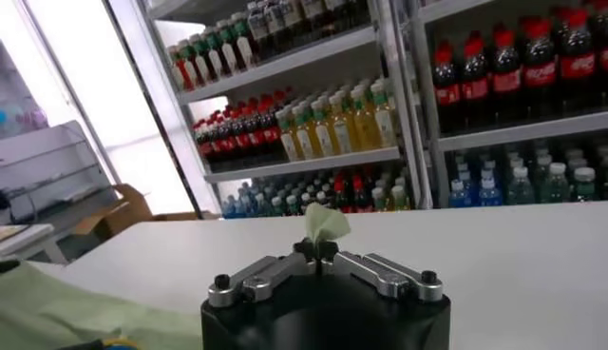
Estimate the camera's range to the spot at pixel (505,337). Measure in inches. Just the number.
10.0
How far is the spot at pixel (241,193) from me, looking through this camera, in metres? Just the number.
1.517
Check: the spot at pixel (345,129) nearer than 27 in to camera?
No.
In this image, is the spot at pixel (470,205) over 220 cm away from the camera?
No.
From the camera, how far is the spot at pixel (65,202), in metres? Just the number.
2.721
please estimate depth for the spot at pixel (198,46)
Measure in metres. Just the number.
1.207
